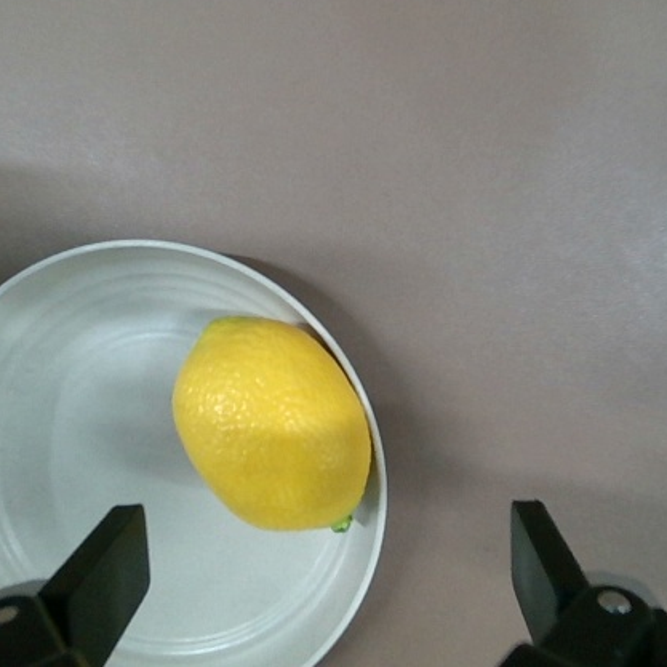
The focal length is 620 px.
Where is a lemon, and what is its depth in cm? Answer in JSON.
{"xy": [274, 424], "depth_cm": 20.9}
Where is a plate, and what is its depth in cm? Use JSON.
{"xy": [16, 427], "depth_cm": 26.6}
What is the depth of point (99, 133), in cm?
27.7
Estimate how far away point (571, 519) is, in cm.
25.4
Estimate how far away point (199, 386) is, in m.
0.216
